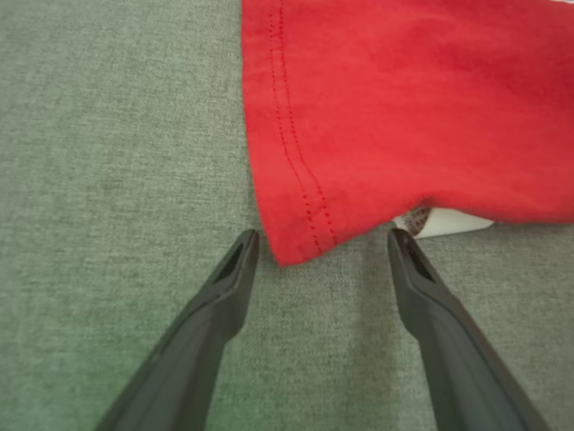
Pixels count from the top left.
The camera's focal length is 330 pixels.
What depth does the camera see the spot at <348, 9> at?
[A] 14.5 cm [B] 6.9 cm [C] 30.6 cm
[A]
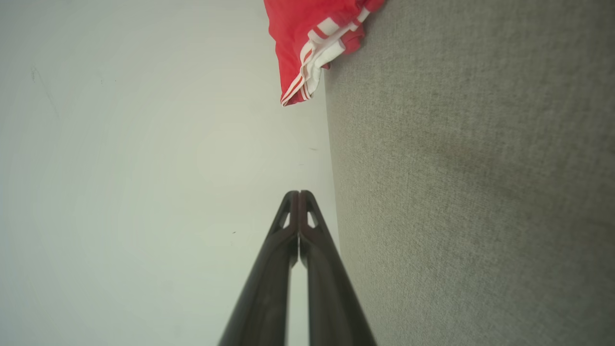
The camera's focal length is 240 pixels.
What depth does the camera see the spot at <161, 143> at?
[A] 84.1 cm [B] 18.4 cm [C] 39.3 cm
[C]
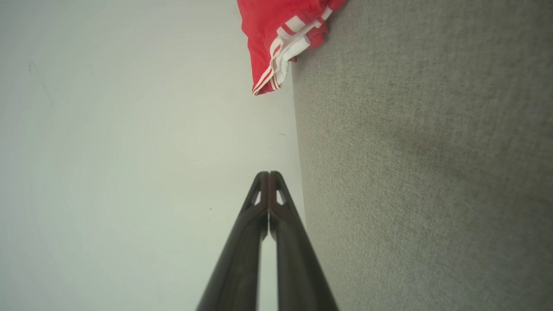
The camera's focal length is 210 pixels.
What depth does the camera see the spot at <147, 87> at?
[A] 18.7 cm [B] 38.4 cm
[B]
